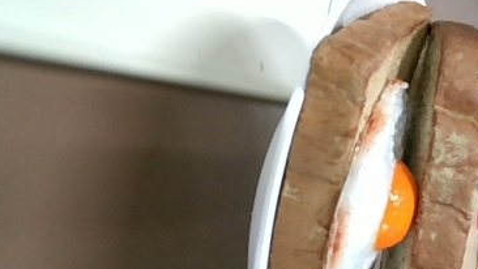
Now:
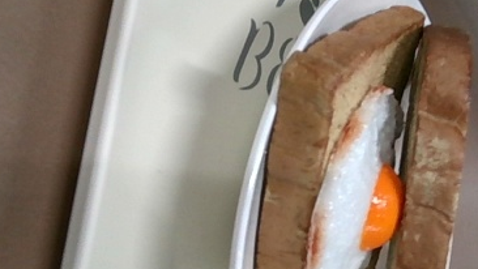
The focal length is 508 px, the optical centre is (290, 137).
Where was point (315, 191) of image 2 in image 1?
moved
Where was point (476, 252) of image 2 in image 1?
hidden
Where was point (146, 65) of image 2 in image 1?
out of view
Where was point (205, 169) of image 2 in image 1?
out of view
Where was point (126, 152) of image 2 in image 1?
out of view
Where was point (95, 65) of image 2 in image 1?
out of view
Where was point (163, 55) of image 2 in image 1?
out of view
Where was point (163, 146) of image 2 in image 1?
out of view
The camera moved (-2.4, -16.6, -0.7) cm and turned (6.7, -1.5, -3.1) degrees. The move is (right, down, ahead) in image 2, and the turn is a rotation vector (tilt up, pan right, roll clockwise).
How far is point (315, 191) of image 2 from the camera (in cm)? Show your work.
Same point in image 1: it moved, so can't triangulate
Depth ≈ 15.3 cm
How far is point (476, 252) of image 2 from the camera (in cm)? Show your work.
Same point in image 1: hidden, so can't triangulate
Depth ≈ 61.8 cm
